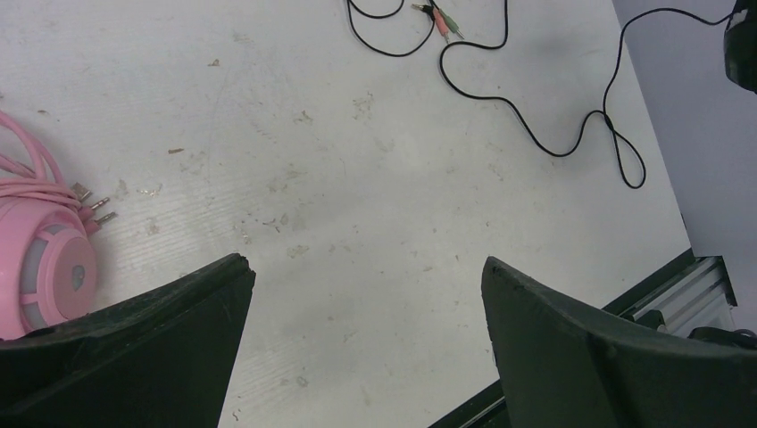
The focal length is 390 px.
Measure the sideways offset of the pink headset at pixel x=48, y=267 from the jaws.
18.7 centimetres left
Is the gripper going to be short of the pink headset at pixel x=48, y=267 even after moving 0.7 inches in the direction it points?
yep
